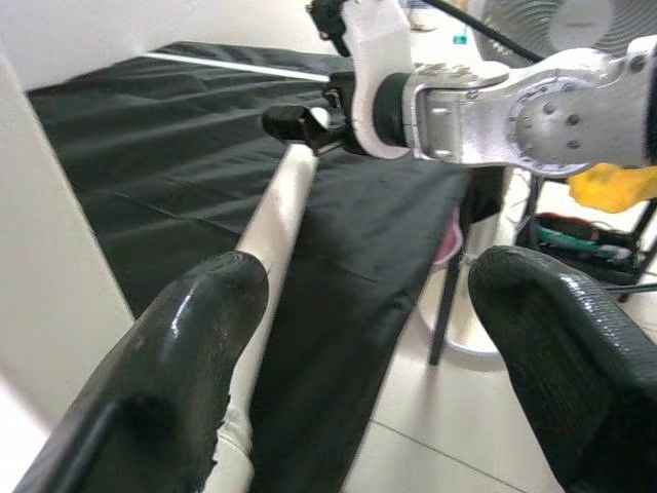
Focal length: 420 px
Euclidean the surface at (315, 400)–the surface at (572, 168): 20 cm
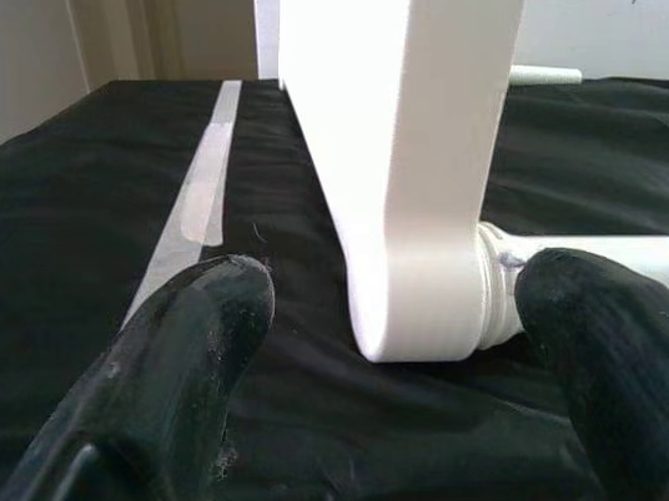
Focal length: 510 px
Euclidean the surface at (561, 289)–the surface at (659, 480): 3 cm
